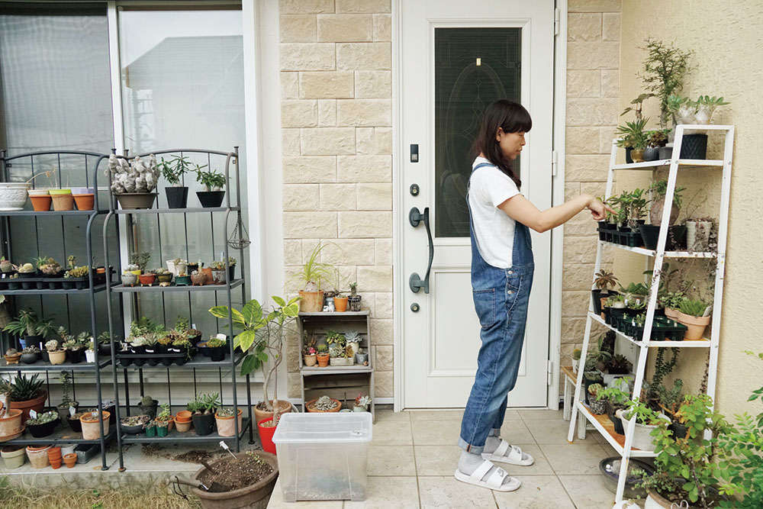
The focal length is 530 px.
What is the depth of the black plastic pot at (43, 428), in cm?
279.7
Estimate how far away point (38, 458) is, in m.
2.758
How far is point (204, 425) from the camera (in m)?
2.781
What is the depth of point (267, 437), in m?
2.766
